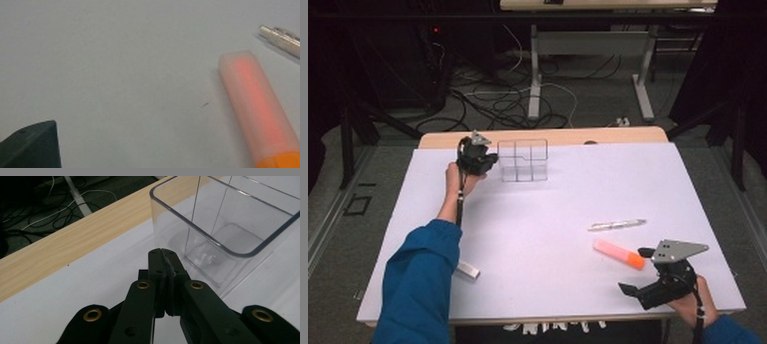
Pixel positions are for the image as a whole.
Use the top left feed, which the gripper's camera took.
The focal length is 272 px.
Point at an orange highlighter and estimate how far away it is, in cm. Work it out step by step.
Position in the image: (272, 143)
Opposite edges: (250, 152), (292, 131)
Size in pixels = √((292 − 250)² + (152 − 131)²) = 47 px
True size ≈ 2.6 cm
Depth = focal length × true size ÷ size in pixels = 272 × 2.6 ÷ 47 = 15.0 cm
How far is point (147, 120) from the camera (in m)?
0.177
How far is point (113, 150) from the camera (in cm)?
16.7
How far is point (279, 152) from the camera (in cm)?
14.3
